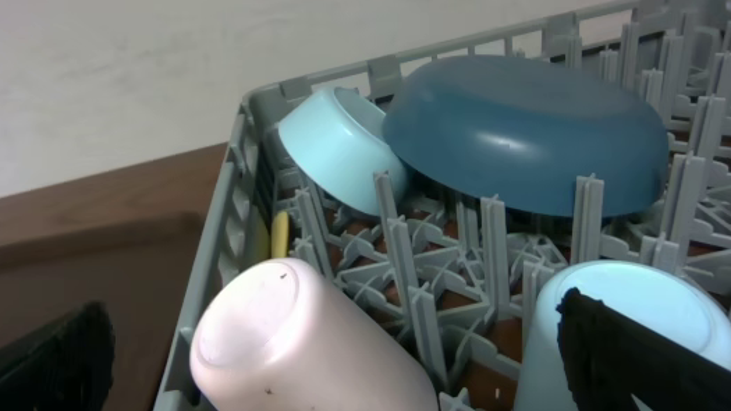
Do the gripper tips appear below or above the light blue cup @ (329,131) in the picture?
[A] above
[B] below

[B]

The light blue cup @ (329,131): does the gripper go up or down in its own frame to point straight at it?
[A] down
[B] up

[A]

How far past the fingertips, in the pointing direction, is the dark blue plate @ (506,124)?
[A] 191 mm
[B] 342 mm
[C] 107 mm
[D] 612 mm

[A]

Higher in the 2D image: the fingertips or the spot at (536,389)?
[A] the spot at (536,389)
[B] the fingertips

[B]

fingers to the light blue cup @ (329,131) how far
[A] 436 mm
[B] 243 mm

[B]

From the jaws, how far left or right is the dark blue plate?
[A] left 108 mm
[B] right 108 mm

[B]

